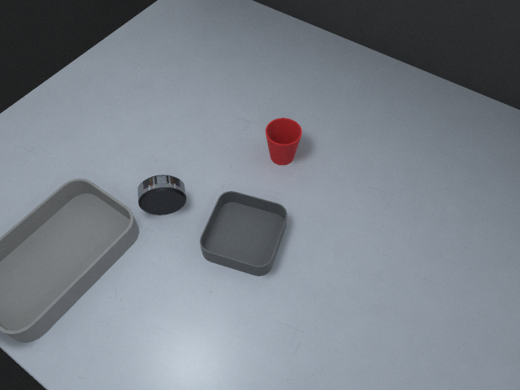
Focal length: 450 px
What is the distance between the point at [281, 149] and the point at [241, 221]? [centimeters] 15.6 centimetres
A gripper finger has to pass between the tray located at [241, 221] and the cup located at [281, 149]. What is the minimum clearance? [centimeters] 10.5 centimetres
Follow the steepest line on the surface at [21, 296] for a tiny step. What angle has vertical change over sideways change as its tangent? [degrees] 0 degrees
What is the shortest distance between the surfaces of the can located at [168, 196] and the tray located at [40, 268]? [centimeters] 1.6 centimetres
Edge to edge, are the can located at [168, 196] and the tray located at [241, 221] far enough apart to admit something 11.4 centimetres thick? no
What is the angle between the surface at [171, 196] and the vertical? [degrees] 0 degrees
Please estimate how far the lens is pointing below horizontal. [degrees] 56 degrees
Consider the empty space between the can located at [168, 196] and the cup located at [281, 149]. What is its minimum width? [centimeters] 17.9 centimetres
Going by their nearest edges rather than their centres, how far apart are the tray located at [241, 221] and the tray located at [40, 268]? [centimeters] 12.1 centimetres
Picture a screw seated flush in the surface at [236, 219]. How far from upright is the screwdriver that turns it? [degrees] 0 degrees
